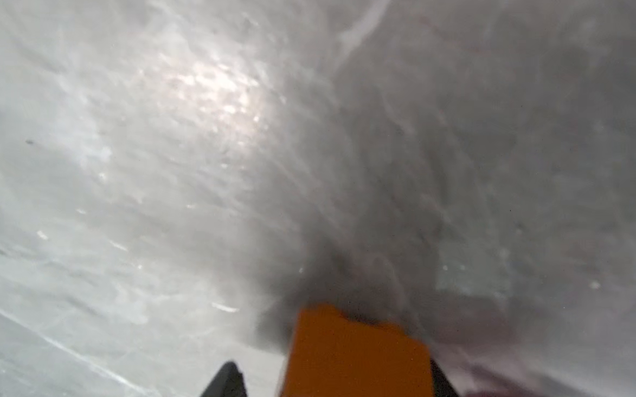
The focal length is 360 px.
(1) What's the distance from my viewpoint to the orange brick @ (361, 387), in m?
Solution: 0.077
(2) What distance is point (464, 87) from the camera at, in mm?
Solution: 61
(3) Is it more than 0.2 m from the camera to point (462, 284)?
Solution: No
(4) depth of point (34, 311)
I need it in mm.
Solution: 110
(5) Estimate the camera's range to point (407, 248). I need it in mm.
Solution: 81
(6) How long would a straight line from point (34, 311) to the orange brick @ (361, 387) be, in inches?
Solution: 3.9
